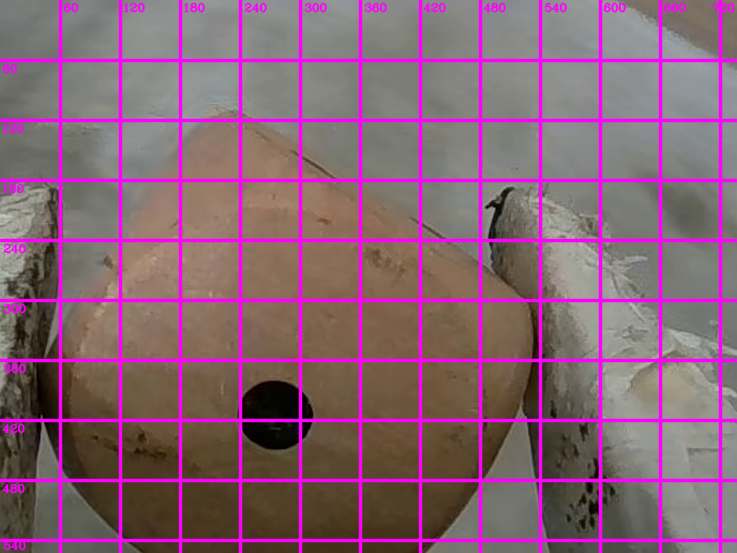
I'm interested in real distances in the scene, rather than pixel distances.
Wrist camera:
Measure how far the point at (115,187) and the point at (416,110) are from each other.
approximately 28.7 cm
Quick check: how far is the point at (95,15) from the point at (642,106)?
approximately 52.8 cm
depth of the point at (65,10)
approximately 78.5 cm
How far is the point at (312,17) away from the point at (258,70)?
approximately 8.0 cm
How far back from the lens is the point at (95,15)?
approximately 78.6 cm
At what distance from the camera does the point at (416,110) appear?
approximately 77.6 cm
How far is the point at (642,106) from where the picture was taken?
approximately 79.6 cm
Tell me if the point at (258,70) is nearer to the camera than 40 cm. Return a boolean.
false
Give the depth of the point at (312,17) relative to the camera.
approximately 80.4 cm
